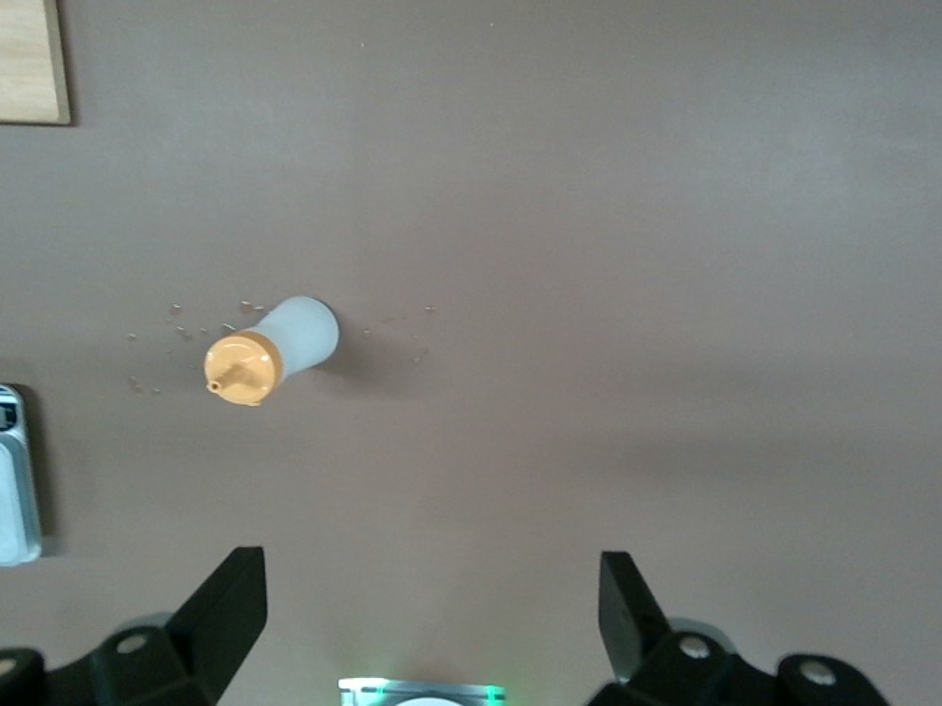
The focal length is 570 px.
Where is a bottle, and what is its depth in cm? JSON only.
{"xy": [250, 361], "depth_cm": 42.2}
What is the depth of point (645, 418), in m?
0.597
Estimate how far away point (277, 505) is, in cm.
62.6
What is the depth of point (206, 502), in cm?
62.7
